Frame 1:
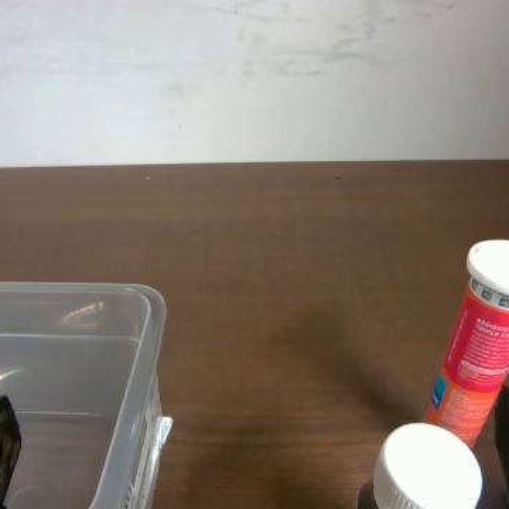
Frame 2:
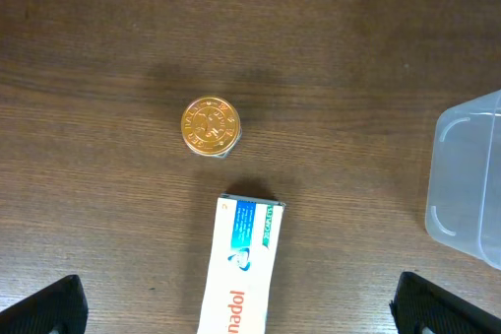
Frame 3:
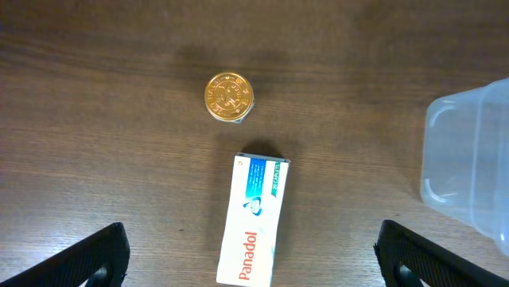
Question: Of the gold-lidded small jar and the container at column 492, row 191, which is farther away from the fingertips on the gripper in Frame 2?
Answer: container

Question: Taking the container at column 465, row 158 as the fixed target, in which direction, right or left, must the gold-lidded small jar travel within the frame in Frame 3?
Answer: right

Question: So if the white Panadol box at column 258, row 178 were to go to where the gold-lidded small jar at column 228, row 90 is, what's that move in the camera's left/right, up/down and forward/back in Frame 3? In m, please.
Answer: left by 0.025, up by 0.073 and back by 0.018

